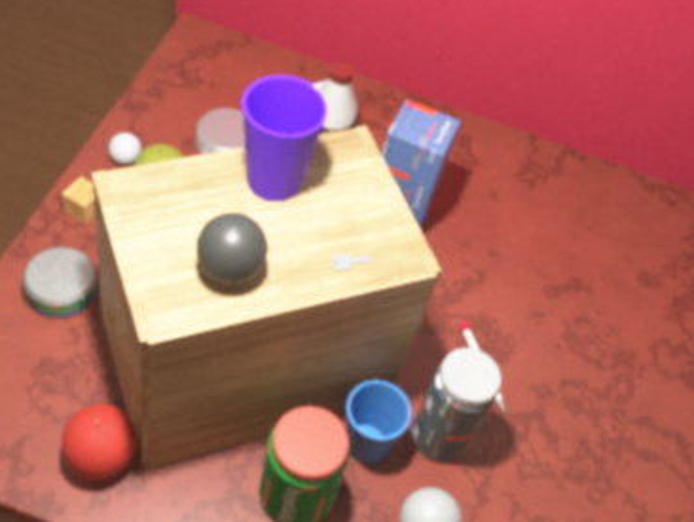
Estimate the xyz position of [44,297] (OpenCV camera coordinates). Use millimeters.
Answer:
(-355, 42, 1127)

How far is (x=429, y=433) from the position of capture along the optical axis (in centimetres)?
108.3

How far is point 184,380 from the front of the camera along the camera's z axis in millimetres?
933

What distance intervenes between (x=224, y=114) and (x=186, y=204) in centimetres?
41.9

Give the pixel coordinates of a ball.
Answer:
(232,247)

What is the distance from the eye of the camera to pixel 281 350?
3.137 ft

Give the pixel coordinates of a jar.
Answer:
(456, 405)

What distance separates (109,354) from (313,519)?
0.313m

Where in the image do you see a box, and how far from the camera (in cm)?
(418, 154), 117.6 cm

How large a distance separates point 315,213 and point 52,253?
380 mm

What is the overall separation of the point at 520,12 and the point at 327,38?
1.008ft

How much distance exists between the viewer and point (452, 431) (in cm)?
105.7

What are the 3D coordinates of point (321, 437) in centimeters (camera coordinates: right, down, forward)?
(-2.6, 17.6, 96.9)

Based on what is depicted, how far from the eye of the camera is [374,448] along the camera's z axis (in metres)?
1.060

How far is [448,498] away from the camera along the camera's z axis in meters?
1.032

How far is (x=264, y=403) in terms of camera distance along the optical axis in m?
1.039

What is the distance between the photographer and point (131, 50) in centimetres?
261.8
